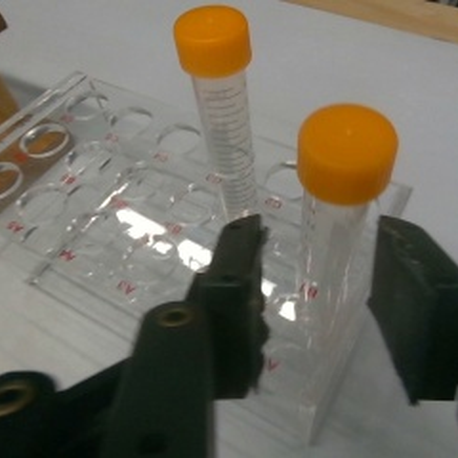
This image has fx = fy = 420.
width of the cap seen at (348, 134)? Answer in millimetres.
19 mm
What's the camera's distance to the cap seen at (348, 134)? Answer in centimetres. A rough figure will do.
9 cm
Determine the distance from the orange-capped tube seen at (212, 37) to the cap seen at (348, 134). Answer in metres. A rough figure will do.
0.05 m
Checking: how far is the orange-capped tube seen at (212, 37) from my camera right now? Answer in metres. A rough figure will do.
0.11 m
